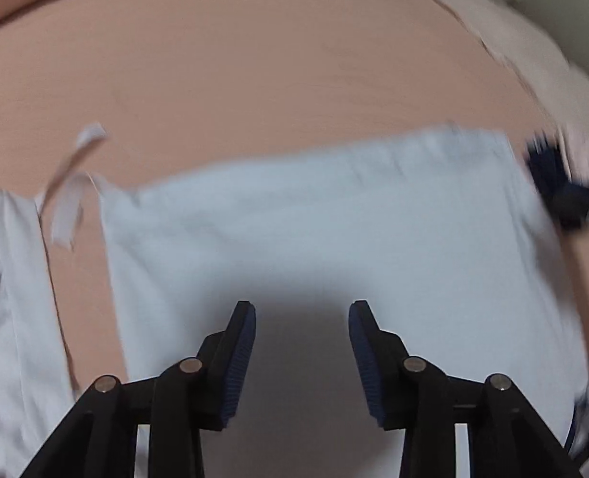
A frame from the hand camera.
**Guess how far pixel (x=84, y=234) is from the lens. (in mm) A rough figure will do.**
143 mm

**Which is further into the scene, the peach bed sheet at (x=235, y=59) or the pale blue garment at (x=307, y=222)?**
the peach bed sheet

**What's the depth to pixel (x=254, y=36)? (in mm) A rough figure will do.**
235 mm

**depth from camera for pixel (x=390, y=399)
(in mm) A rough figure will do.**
66 mm

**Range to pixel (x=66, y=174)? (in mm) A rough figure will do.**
153 mm

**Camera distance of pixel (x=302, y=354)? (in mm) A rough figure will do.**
149 mm

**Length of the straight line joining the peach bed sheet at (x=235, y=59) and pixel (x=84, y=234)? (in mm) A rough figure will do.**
185 mm

